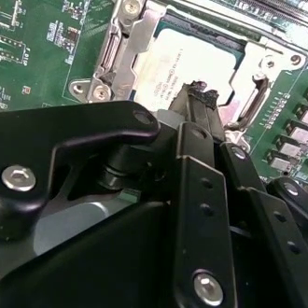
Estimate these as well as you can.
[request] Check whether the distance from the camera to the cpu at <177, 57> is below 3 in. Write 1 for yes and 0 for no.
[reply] 0
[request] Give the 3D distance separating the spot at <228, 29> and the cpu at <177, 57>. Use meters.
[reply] 0.03 m
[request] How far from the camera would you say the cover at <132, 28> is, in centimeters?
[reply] 16 cm
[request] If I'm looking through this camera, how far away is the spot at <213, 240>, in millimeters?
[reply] 76 mm
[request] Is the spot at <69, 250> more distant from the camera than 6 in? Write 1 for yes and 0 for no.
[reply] 0
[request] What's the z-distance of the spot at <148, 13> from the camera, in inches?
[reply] 6 in
